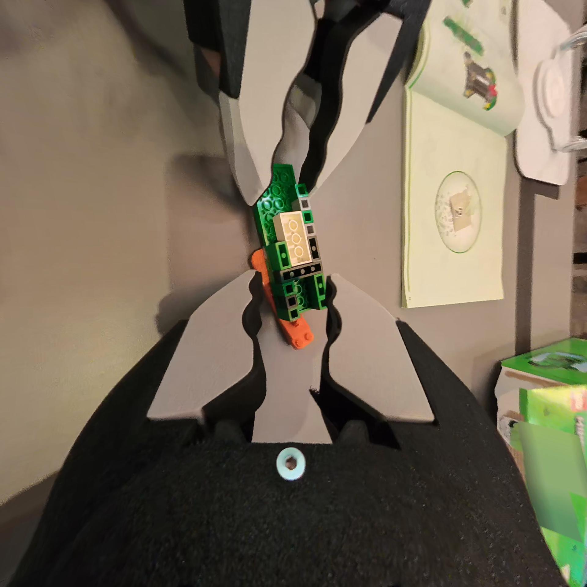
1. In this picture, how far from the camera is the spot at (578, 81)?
394 mm
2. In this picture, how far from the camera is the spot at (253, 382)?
71 mm
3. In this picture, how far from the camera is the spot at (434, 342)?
255 mm
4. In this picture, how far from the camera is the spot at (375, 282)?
214 mm
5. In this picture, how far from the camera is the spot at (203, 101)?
146 mm
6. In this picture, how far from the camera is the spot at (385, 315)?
95 mm
